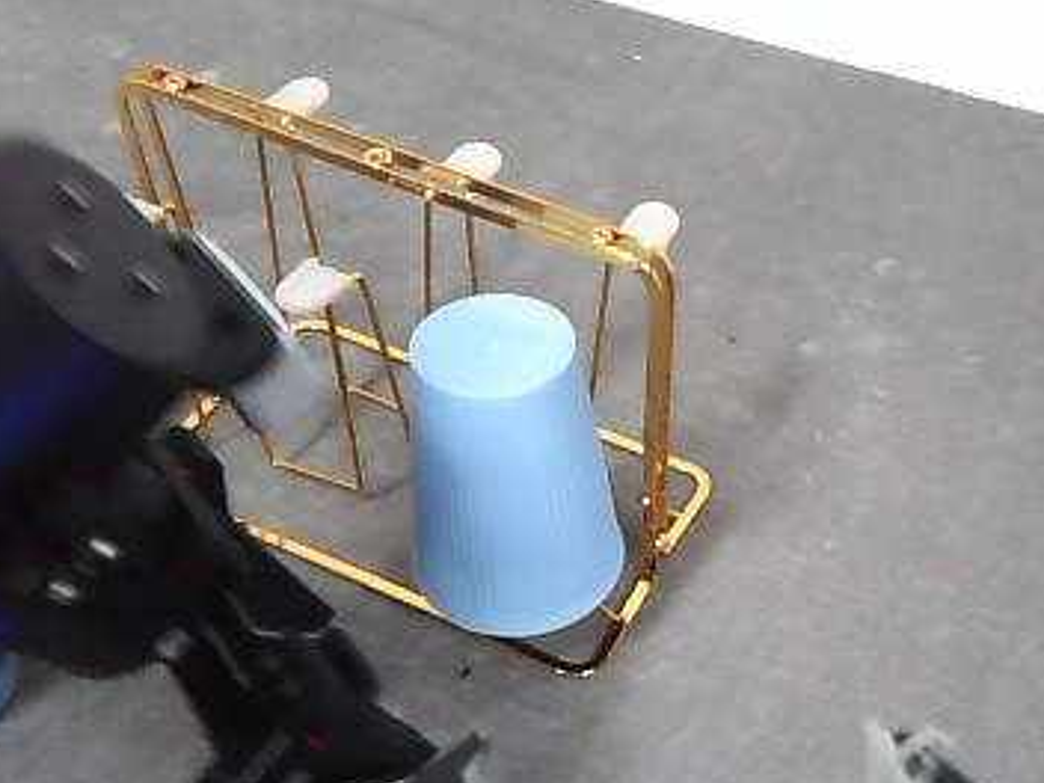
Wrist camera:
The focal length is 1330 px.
Would cropping away the left half of the photo leave the part of the rack located at (217,99) in it?
Answer:
no
Panning which way, right or left, would bring the rack located at (217,99) through the centre of the view before it exits?
Answer:
left
